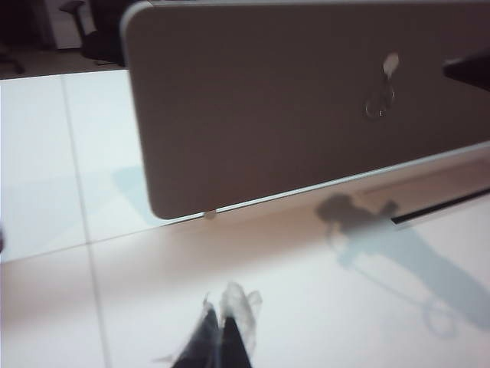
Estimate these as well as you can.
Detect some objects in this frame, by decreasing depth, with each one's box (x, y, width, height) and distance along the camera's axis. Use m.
1. black office chair: [59, 0, 79, 66], 2.173 m
2. gray desk divider panel: [122, 0, 368, 219], 0.478 m

